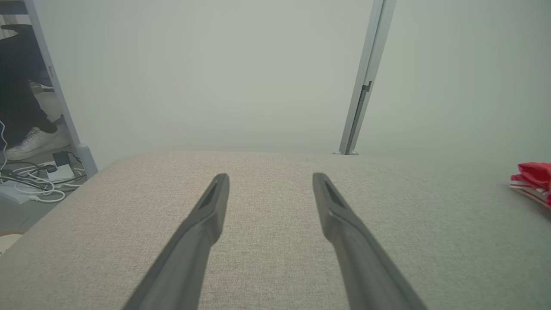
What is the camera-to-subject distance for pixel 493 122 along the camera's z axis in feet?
2.63

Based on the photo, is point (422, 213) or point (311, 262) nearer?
point (311, 262)

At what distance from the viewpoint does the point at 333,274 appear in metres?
0.23

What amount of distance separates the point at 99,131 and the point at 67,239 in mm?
650

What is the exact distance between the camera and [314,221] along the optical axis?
294 mm

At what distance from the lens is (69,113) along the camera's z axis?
69.8 centimetres

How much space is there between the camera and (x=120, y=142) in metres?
0.76

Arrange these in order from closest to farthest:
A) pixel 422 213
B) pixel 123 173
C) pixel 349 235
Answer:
pixel 349 235 < pixel 422 213 < pixel 123 173

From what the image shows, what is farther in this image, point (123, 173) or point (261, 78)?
point (261, 78)

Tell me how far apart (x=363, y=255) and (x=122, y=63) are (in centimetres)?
83.6

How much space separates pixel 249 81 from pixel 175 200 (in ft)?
1.64

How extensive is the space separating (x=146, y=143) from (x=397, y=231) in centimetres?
82.3

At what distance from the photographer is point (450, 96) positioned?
0.74 m

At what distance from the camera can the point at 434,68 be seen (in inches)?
27.45

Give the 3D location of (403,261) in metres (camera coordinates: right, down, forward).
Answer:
(0.153, 0.117, 0.246)

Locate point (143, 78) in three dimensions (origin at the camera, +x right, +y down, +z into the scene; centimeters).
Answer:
(-42.3, -27.6, 66.2)

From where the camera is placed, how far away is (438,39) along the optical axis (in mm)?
655

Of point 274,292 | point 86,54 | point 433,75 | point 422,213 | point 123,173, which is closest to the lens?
point 274,292

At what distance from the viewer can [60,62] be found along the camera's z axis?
0.62 m

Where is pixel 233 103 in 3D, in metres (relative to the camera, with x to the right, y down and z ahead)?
(-0.143, -0.208, 0.721)

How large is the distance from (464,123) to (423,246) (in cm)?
81.2

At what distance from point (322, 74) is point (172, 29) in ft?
1.57

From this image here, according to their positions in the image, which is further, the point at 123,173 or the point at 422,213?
the point at 123,173
